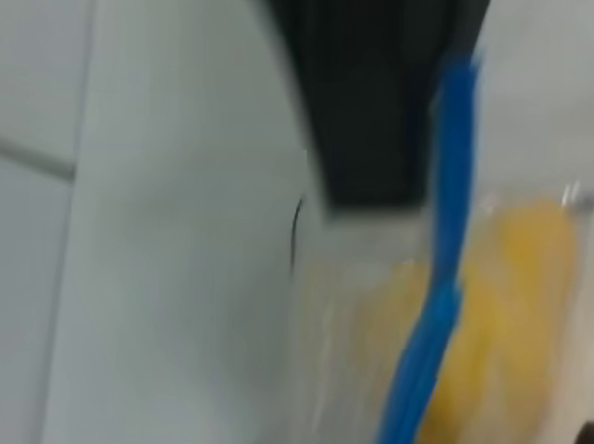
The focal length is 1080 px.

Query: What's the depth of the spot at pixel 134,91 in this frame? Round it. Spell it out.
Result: Twenty-five inches.
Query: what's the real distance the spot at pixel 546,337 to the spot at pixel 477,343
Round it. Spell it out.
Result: One inch.
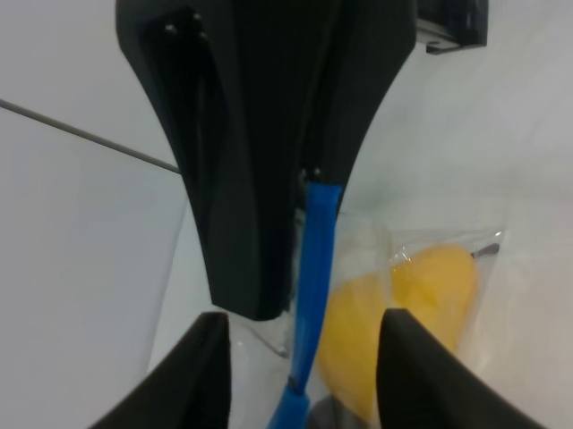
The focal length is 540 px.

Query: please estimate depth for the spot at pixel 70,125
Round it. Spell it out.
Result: Twenty-two inches.
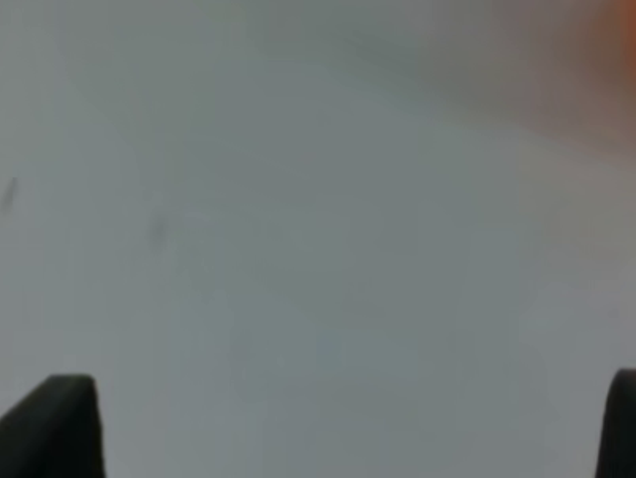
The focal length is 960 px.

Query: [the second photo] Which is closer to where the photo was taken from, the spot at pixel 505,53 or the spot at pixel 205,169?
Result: The spot at pixel 205,169.
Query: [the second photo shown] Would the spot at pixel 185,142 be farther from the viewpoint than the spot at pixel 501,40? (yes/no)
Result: No.
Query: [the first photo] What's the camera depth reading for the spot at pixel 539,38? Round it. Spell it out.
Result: Eighteen inches.
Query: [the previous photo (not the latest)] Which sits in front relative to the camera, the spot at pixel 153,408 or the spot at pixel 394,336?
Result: The spot at pixel 153,408.
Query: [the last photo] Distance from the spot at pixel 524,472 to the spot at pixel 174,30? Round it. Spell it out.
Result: Four inches.
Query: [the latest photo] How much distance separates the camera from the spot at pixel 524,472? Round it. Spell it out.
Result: Six inches.
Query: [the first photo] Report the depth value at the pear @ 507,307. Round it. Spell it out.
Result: Fifteen inches.
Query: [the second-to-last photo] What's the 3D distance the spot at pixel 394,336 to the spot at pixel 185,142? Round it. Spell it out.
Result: Three inches.
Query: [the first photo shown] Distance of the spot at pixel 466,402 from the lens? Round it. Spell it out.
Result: Fifteen inches.
